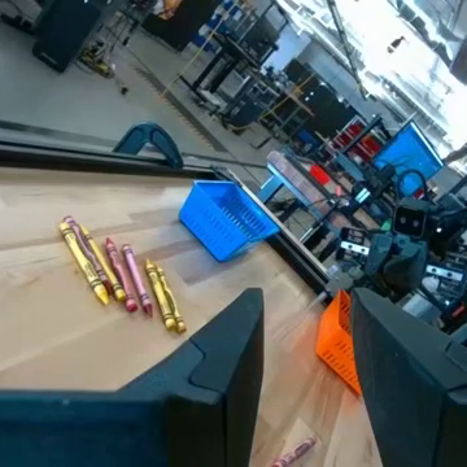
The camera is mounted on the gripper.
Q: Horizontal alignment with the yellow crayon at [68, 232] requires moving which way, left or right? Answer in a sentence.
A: For alignment with the yellow crayon at [68, 232], the direction of travel is left.
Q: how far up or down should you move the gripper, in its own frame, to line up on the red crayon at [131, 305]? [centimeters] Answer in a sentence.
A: The up/down move of the end effector in its own frame that lines it up with the red crayon at [131, 305] is 12.5 cm down.
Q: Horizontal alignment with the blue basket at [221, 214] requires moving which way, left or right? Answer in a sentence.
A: For alignment with the blue basket at [221, 214], the direction of travel is left.
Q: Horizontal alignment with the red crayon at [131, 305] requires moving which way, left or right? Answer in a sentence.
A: For alignment with the red crayon at [131, 305], the direction of travel is left.
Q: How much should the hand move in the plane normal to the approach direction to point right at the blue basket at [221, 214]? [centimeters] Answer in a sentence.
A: Aligning the claw with the blue basket at [221, 214] in gripper coordinates takes 8.1 cm left and 10.4 cm down.
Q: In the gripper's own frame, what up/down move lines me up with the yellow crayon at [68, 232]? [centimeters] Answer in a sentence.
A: For the arm to point straight at the yellow crayon at [68, 232], its up/down shift in gripper coordinates is 6.8 cm down.
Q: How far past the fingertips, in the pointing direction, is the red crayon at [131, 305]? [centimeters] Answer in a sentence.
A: The forward offset of the red crayon at [131, 305] from the gripper's fingertips along the gripper's pointing direction is 22.6 cm.
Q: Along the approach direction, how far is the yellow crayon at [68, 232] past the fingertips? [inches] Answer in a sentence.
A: Moving straight along its axis, the tool tip reaches the level of the yellow crayon at [68, 232] after 10.0 in.
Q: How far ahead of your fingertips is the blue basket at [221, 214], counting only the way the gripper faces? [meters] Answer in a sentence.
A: Projected onto the approach axis, the distance from the fingertips to the blue basket at [221, 214] comes to 0.428 m.
